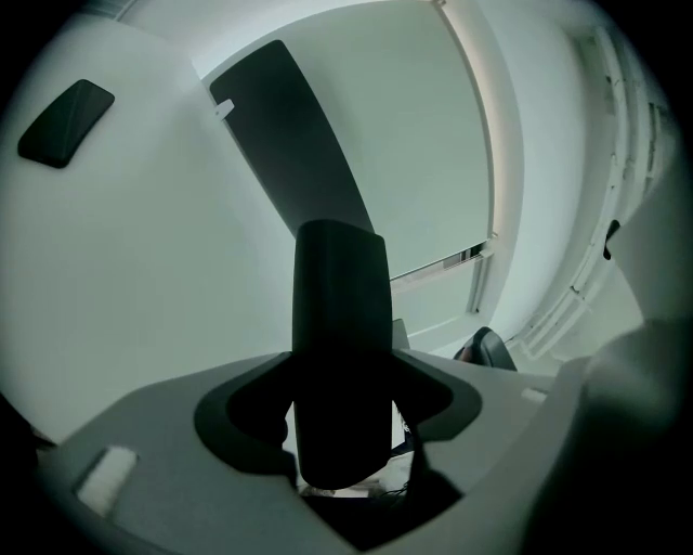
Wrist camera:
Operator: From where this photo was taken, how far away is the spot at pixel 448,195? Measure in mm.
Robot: Approximately 651 millimetres.
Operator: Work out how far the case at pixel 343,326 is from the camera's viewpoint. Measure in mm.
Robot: Approximately 81 millimetres.
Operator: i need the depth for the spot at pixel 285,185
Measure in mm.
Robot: Approximately 425 millimetres.
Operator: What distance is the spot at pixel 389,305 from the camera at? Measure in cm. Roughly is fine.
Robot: Approximately 10 centimetres.
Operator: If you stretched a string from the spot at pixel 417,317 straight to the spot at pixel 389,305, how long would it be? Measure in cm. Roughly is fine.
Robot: Approximately 132 centimetres.
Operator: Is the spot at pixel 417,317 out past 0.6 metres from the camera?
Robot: Yep.
